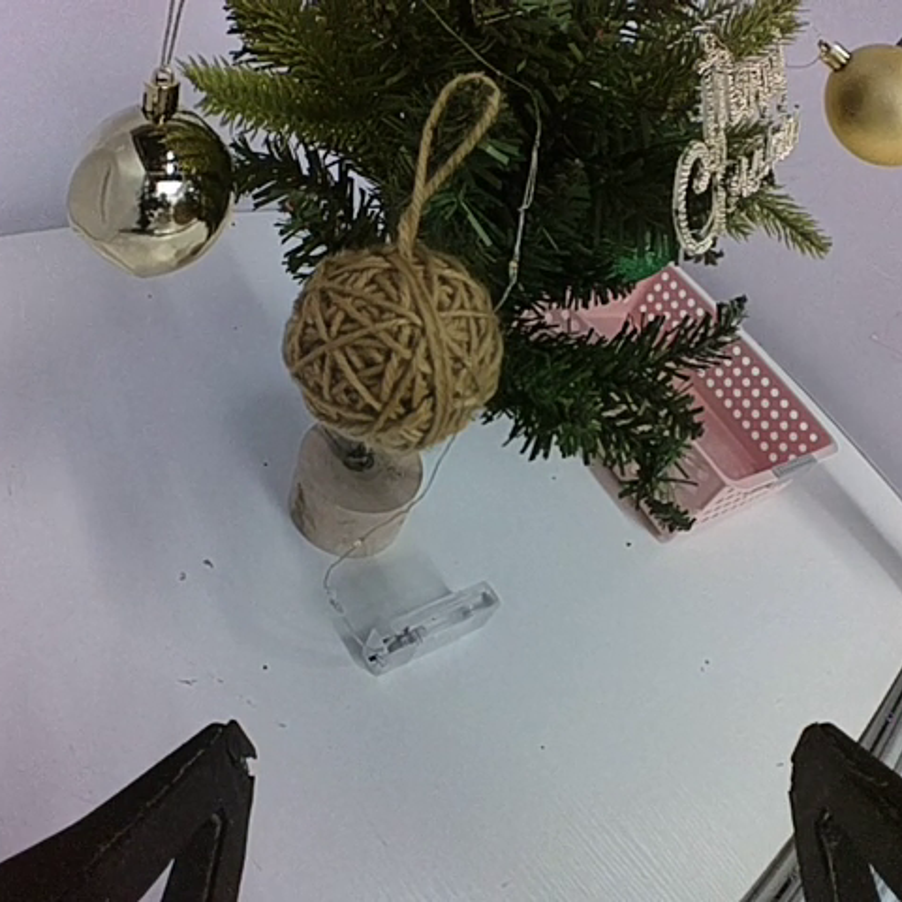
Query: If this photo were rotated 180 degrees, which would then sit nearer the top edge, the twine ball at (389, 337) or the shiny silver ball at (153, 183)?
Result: the twine ball
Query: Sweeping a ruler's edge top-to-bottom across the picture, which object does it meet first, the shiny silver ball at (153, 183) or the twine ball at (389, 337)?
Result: the shiny silver ball
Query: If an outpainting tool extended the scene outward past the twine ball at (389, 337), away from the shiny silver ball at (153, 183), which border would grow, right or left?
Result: right
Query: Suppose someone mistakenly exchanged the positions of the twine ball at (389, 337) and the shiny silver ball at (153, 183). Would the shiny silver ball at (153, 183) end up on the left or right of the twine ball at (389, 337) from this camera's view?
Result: right
